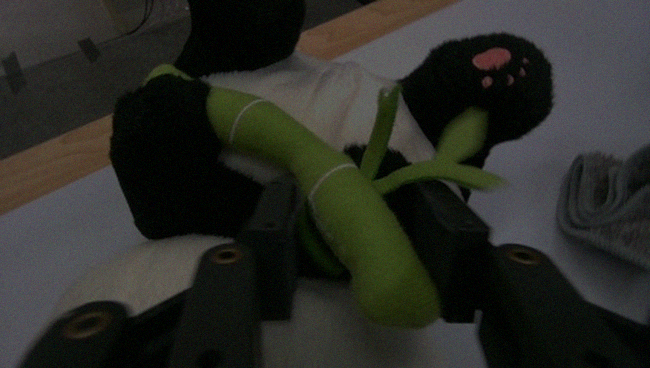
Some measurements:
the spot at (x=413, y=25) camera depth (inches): 12.5
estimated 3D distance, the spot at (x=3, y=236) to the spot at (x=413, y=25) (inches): 13.9
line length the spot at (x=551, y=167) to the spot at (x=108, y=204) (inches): 11.9
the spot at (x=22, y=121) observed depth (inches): 40.6
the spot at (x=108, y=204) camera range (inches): 8.3
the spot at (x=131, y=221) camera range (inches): 8.1
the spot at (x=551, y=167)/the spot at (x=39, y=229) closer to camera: spot at (x=39, y=229)
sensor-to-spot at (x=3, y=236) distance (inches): 7.7
